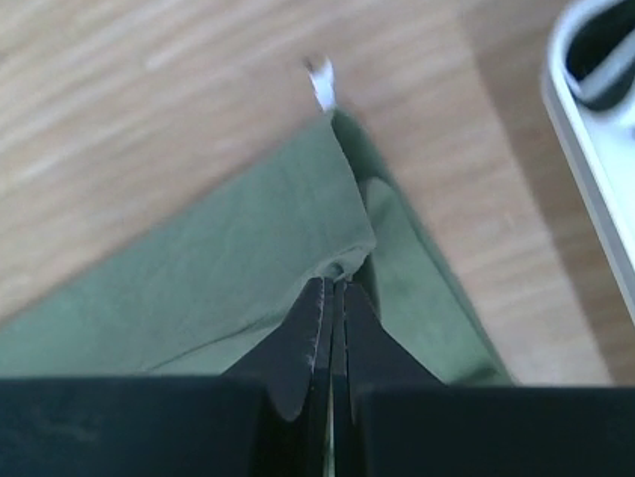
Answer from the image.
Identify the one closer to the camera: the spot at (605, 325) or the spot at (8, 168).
spot at (605, 325)
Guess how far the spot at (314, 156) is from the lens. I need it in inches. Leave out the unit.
9.2
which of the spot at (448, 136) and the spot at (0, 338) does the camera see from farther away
spot at (0, 338)
